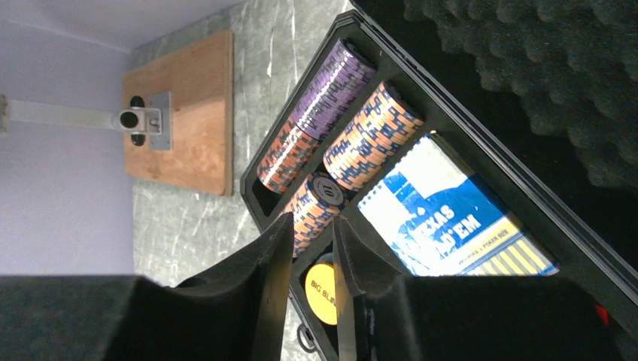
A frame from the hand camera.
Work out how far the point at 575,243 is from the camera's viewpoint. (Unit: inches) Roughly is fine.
6
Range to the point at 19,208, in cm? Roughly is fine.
66
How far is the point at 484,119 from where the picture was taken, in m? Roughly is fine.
0.17
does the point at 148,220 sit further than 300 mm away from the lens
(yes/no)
yes
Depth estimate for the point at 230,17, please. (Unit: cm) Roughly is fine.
44
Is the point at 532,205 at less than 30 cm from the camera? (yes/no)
yes
